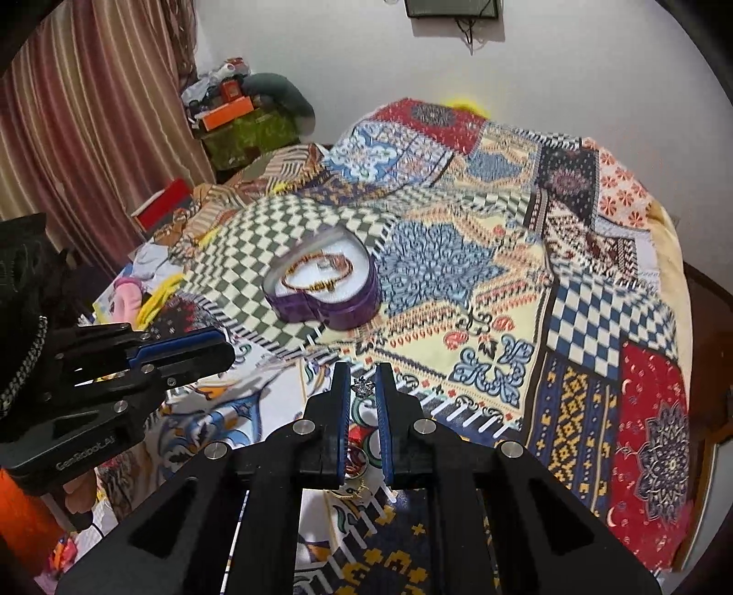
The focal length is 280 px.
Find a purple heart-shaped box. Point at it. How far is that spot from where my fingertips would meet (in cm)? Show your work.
Where the fingertips would meet: at (358, 381), depth ≈ 12.9 cm
Purple heart-shaped box: at (352, 304), depth ≈ 21.0 cm
Ahead = object depth − fingertip depth = 21.0 − 12.9 = 8.1 cm
Right of the fingertips ≈ -0.4 cm
Down from the fingertips ≈ -3.5 cm
Straight-line distance = √(ahead² + right² + down²) = √(8.1² + (-0.4)² + (-3.5)²) = 8.8 cm
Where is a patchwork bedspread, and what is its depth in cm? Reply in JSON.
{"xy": [533, 316], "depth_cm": 18.4}
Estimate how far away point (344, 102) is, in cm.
128.6
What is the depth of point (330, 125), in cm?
145.3
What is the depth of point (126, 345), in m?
0.12
